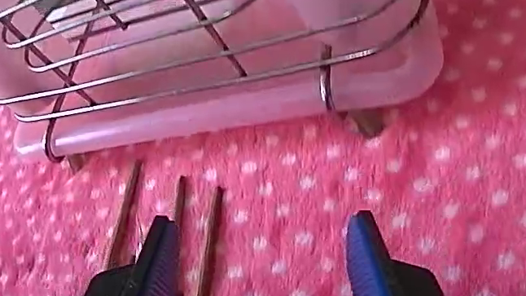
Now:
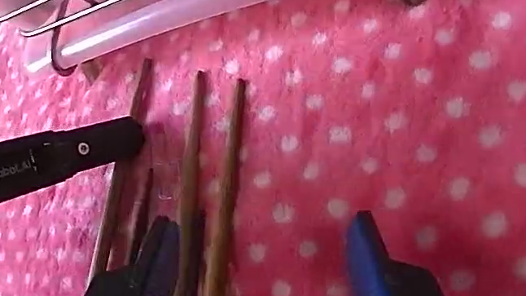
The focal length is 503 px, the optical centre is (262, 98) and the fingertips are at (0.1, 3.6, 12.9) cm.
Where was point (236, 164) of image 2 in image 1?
[212, 257]
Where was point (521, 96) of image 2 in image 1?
[453, 214]
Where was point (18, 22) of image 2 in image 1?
[16, 107]
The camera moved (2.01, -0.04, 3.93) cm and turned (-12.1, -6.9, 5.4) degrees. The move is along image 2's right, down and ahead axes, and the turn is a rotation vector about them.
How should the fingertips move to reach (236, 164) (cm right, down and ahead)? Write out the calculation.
In image 1: (212, 257)
Lens distortion: small
With the camera's turn undone = (212, 257) rotated by (12.1, 6.9, -5.4) degrees = (283, 147)
Disparity in x = 283 - 236 = 47 px
Pixels from centre = 283 - 262 = 21 px
Depth = (focal length × move right - pixels from centre × move ahead) / disparity = (503 × 2.01 - 21 × 3.93) / 47 = (1011.03 - 82.53) / 47 = 928.5 / 47 = 19.8 cm
Right of the camera = (x - centre x) × depth / focal length = (236 - 262) × 19.8 / 503 = -1.0 cm
Down from the camera = (y - centre y) × depth / focal length = (164 - 98) × 19.8 / 503 = 2.6 cm
From the fingertips = (right, down, depth) - fingertips = (-1.0, 2.6, 19.8) - (0.1, 3.6, 12.9) = (-1.1, -1.0, 6.9) cm
Between the fingers? no
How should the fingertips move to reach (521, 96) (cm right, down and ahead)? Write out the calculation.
In image 1: (453, 214)
Lens distortion: too large to triangulate
Depth ≈ 14.6 cm
Right of the camera ≈ 8.3 cm
Down from the camera ≈ 0.0 cm
From the fingertips = (right, down, depth) - fingertips = (8.3, 0.0, 14.6) - (0.1, 3.6, 12.9) = (8.2, -3.6, 1.7) cm
Between the fingers? no
